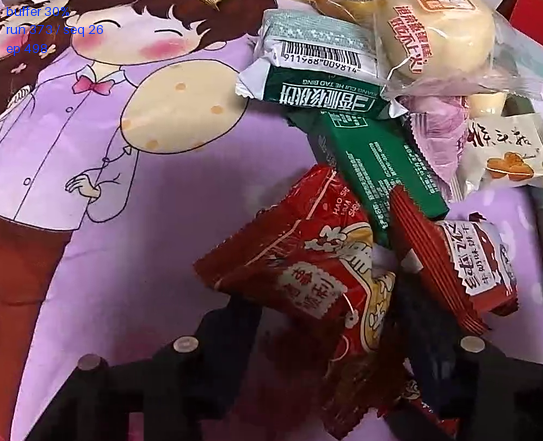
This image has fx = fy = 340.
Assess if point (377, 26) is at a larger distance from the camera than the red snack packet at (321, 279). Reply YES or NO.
YES
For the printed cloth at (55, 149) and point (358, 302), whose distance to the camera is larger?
the printed cloth at (55, 149)
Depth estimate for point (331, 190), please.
12 cm
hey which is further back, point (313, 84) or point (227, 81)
point (227, 81)
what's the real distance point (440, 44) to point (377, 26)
3 cm
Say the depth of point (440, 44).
11 cm
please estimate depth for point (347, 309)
9 cm
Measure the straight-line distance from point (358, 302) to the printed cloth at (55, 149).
15 cm
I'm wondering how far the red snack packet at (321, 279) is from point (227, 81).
12 cm
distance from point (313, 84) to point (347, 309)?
9 cm
